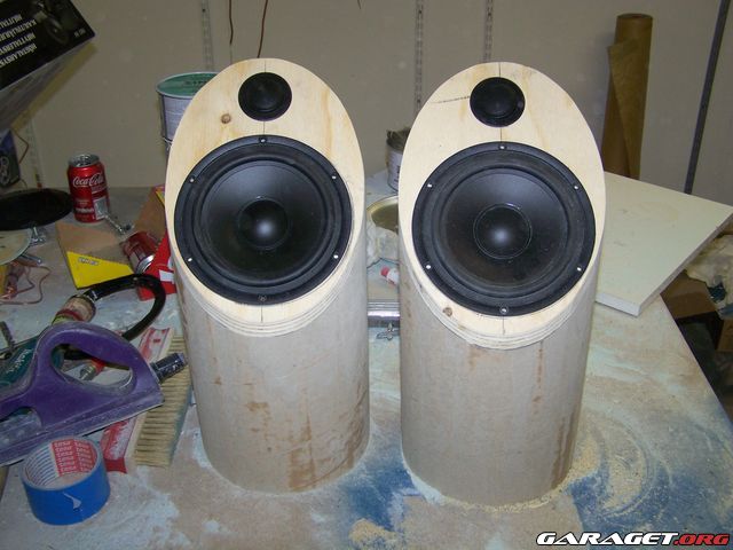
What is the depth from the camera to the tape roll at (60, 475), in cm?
88.0
